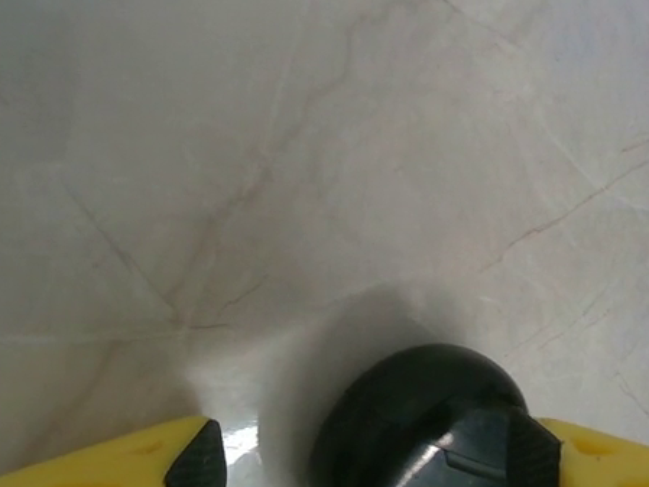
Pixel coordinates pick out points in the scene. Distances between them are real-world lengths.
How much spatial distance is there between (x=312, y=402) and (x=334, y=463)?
1.3 centimetres

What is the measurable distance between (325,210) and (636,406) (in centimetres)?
13.9

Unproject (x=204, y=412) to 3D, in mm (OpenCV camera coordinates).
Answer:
(-20, 28, 97)

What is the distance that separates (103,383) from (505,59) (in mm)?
95

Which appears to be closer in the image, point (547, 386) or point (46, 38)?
point (46, 38)

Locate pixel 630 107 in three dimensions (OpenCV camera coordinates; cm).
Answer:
(7.9, -3.5, 14.0)

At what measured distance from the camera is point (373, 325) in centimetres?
11.1

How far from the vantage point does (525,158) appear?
123mm

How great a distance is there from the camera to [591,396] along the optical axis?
0.160 meters

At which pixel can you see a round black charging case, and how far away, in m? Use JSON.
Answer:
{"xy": [415, 463], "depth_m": 0.095}

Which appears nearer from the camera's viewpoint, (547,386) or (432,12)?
(432,12)

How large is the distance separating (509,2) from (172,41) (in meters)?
0.069

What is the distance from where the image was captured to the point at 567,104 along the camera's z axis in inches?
5.00

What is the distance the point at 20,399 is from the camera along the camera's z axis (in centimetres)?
8.1

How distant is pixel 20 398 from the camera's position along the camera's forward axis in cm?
8.1

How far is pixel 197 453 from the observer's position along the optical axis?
3.13 inches

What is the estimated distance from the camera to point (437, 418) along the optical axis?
0.096m

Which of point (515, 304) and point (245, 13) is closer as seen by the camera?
point (245, 13)
